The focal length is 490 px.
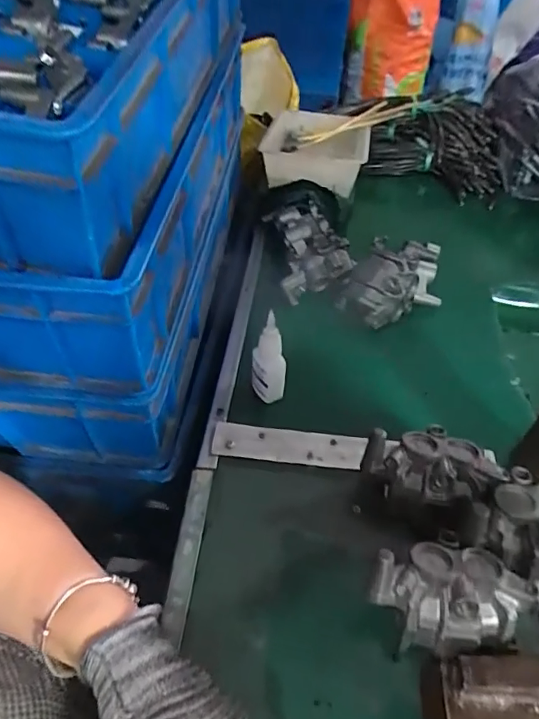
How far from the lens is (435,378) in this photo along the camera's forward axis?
565 millimetres

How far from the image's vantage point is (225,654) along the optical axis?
0.342 m

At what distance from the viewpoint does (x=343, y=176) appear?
0.698m

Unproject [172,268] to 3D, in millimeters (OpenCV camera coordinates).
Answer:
(-97, -92, 489)

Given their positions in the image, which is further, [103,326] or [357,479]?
[357,479]

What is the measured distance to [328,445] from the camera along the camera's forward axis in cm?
45.6

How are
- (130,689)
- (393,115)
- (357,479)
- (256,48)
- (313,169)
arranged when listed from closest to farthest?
(130,689)
(357,479)
(313,169)
(393,115)
(256,48)

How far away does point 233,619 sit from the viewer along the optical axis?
0.358 metres

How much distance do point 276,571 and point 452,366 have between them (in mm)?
321

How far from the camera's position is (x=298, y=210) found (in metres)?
0.709

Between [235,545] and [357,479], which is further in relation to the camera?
[357,479]

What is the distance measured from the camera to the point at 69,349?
14.88 inches

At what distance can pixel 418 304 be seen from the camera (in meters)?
0.606

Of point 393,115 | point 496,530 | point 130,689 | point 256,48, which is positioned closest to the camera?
point 130,689

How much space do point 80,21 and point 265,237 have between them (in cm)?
33.8

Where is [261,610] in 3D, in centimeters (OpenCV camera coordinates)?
(-0.6, 18.8, 36.5)

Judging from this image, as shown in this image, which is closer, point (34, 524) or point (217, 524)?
point (34, 524)

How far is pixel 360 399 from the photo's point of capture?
57.7cm

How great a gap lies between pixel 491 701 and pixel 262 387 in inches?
11.45

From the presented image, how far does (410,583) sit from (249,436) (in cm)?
18.9

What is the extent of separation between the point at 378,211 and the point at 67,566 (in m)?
0.791

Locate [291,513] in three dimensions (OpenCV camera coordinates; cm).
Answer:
(1.8, 13.0, 41.0)

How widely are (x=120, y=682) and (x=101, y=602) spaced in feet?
0.165
